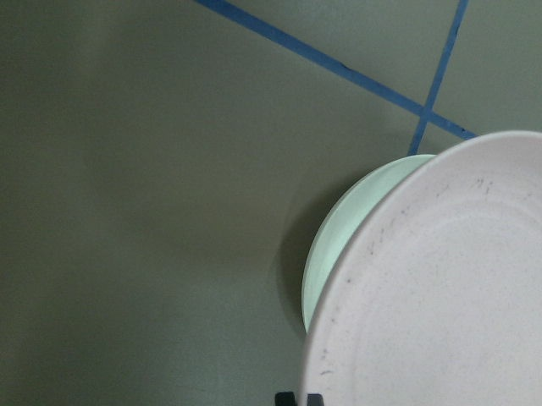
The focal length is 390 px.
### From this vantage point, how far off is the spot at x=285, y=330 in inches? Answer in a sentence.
Measured from the camera, the spot at x=285, y=330 is 13.6 inches away.

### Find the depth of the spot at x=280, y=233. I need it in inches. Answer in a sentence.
The spot at x=280, y=233 appears at a camera distance of 12.8 inches.

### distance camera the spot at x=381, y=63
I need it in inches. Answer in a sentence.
Judging by eye, the spot at x=381, y=63 is 13.1 inches from the camera.

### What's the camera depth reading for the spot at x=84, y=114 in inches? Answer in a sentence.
The image puts the spot at x=84, y=114 at a depth of 10.0 inches.

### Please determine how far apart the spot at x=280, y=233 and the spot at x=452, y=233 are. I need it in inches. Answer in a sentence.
The vector from the spot at x=280, y=233 to the spot at x=452, y=233 has a length of 5.9 inches.

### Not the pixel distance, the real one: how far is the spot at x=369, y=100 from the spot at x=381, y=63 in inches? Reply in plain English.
Straight-line distance, the spot at x=369, y=100 to the spot at x=381, y=63: 1.3 inches.

